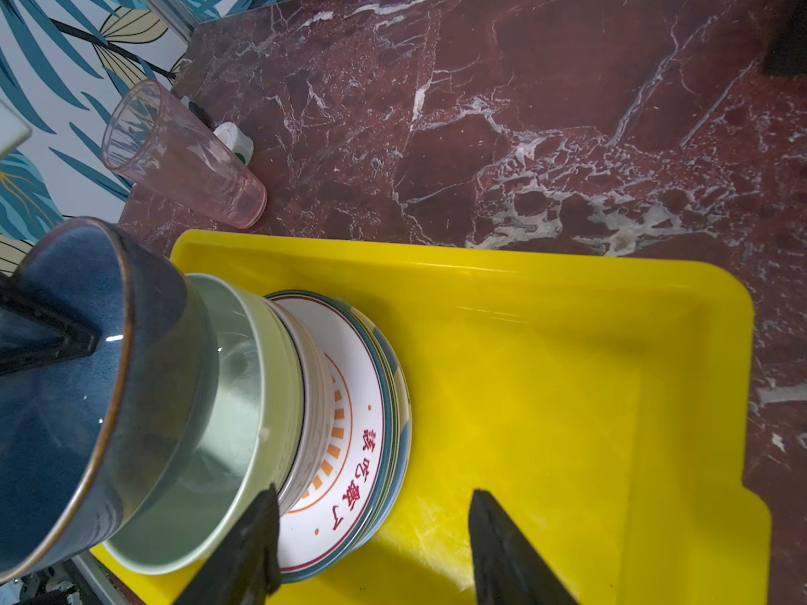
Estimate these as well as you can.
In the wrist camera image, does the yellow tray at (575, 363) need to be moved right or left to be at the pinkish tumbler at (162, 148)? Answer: Left
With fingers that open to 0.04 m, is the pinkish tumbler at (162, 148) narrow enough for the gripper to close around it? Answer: No
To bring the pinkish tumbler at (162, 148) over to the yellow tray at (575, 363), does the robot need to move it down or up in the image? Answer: Down
